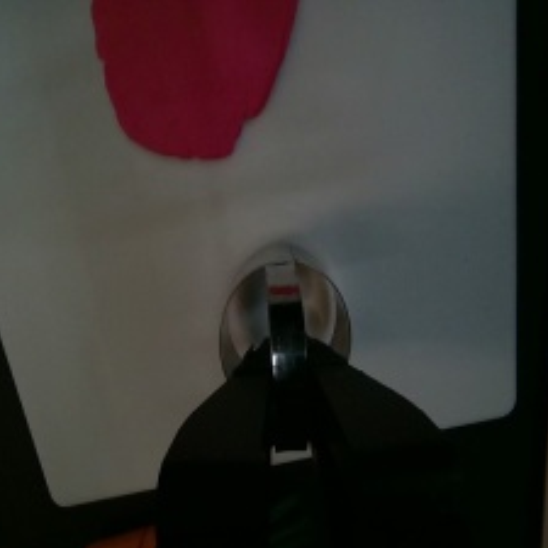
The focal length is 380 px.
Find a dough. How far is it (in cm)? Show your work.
Location: (193, 74)
Endpoints: (105, 80), (274, 80)
Apparent span = 274 - 105 = 169 px
True span ≈ 8.2 cm
Distance = focal length · true span / apparent span = 380 · 8.2 / 169 = 18.4 cm
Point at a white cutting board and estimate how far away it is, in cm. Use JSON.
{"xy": [405, 147], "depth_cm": 18.8}
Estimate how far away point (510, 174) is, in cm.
19.0
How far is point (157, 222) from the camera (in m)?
0.199
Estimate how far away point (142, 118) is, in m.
0.186
